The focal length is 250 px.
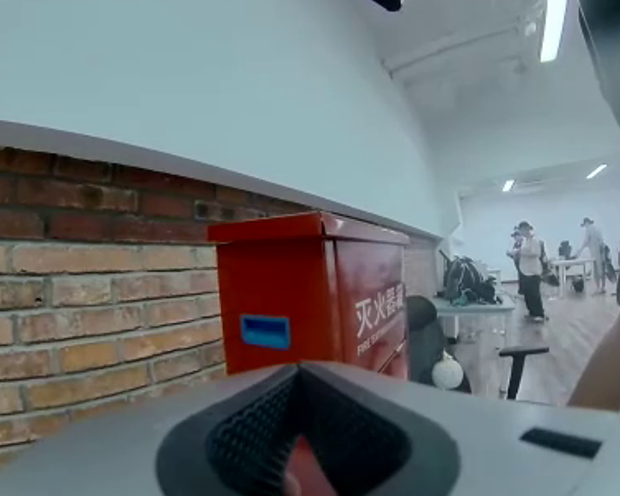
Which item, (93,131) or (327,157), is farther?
(327,157)

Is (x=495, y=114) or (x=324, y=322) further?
(x=495, y=114)

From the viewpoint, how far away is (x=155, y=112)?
34.4 centimetres

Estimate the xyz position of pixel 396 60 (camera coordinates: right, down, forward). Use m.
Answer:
(0.740, -1.565, 1.732)

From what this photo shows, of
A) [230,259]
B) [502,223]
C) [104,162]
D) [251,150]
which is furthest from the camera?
[502,223]

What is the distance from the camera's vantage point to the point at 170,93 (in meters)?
0.365

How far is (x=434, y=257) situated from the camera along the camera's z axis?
9.770 feet

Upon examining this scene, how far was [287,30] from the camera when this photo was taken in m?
0.687

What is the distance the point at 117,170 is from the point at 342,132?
0.782 metres

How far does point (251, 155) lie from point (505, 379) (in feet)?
9.758

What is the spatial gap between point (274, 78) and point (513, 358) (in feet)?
5.107

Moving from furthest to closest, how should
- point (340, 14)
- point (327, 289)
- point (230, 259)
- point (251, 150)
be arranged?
point (340, 14)
point (251, 150)
point (230, 259)
point (327, 289)

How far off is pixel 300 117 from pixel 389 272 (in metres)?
0.545

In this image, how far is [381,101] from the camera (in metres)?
1.473

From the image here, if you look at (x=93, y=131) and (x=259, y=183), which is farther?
(x=259, y=183)

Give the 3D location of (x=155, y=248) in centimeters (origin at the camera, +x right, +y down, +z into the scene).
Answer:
(-31.6, 0.2, 46.1)

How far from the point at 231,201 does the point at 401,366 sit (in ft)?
1.798

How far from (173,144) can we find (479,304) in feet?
7.751

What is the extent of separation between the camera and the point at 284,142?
62.3cm

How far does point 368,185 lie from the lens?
1076mm

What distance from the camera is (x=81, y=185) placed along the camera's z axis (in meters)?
0.347

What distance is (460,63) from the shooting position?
6.244 ft

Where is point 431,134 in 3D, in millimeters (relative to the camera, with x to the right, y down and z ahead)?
(1629, -1506, 2983)
